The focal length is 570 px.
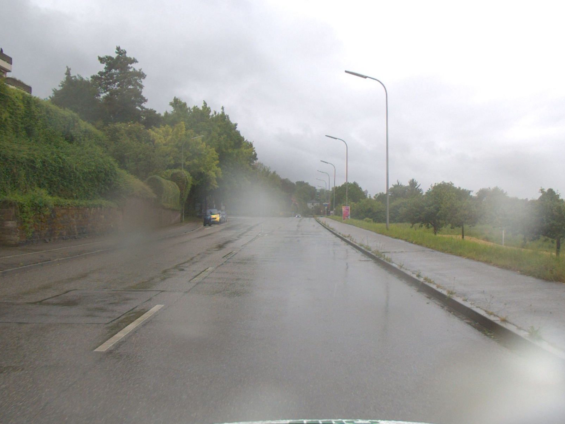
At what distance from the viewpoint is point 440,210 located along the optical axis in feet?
228

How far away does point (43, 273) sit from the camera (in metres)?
13.1

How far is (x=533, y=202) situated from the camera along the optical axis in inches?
1501

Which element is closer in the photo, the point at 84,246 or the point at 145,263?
the point at 145,263

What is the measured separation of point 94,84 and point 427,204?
45935 mm

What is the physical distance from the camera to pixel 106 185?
3086cm

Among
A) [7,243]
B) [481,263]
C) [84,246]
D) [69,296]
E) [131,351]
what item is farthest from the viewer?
[84,246]

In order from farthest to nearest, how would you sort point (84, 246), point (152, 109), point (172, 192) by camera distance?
point (152, 109) → point (172, 192) → point (84, 246)

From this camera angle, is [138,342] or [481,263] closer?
[138,342]

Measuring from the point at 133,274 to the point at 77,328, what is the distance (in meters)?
6.09

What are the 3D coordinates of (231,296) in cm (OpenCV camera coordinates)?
(-90, 142, 1013)

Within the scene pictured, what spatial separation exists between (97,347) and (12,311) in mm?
2983

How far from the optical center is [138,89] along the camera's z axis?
7084cm

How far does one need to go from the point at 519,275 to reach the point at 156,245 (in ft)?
51.6

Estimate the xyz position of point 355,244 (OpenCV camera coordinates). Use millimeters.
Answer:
(3148, 1328, 24401)

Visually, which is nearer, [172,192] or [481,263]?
[481,263]

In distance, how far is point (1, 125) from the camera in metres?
21.2

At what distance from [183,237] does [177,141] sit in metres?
34.5

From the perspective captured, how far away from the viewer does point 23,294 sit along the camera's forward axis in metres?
10.3

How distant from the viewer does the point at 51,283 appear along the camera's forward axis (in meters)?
11.7

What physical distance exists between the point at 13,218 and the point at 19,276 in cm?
758

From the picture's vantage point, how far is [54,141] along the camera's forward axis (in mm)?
26200

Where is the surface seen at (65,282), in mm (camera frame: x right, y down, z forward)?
(-4296, 1336, 11472)
